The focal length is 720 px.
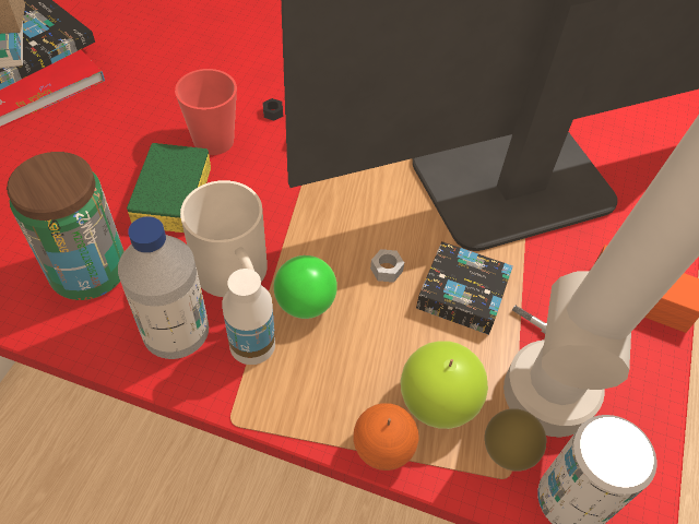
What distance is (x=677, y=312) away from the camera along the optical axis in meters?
0.77

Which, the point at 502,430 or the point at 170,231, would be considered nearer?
the point at 502,430

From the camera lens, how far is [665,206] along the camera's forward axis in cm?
46.8

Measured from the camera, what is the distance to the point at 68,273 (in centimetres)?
72.9

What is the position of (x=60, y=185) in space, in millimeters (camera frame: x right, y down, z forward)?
(-270, -72, 675)

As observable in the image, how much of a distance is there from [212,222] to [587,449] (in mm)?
452

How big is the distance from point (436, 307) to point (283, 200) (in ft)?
0.77

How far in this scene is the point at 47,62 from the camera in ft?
3.17

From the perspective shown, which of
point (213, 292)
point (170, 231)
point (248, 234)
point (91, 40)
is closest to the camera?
point (248, 234)

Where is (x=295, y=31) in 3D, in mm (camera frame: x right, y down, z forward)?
(-45, -193, 601)

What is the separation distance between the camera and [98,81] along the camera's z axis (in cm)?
97.9

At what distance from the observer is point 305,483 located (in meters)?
1.38

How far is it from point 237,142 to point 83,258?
0.28 meters

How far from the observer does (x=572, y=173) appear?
903 millimetres

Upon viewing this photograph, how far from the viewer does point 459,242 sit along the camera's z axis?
83.5cm

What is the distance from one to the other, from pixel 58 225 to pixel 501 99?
46.4cm
